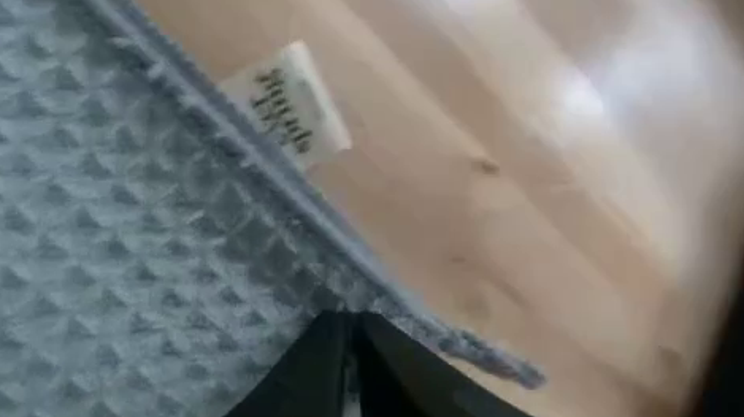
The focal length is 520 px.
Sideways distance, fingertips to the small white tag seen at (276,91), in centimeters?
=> left: 1.7 centimeters
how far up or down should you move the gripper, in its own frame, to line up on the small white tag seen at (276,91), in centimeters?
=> up: 4.8 centimeters
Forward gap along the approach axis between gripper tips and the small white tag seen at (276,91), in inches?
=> 0.8 inches
